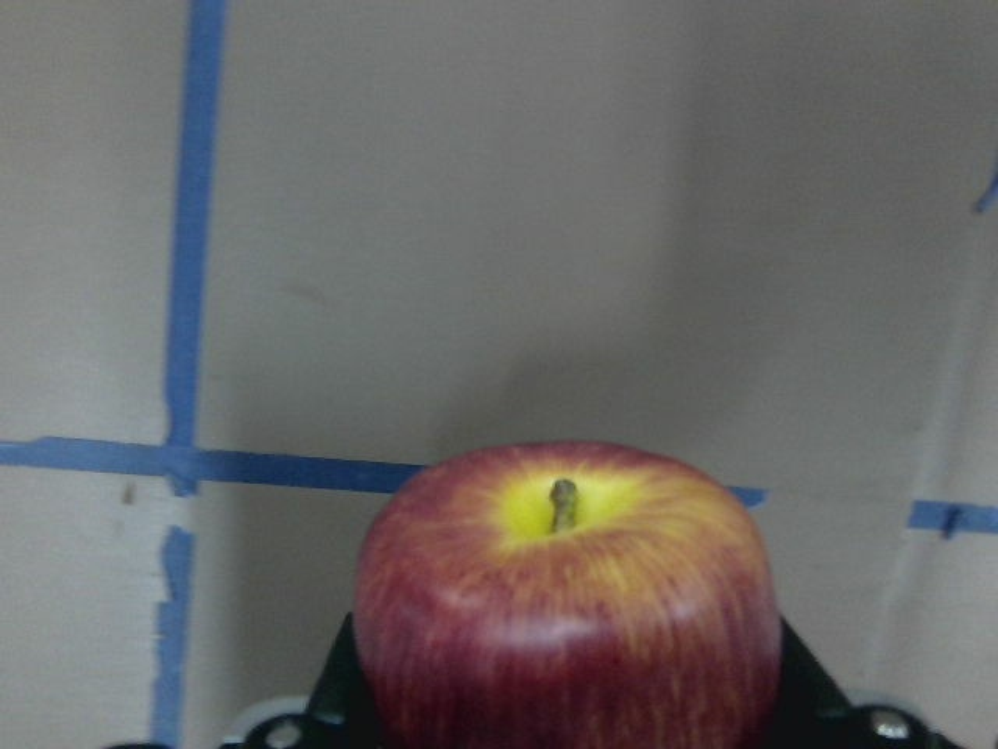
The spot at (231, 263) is 0.0 centimeters above the tabletop.
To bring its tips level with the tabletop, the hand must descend 7.5 centimeters.
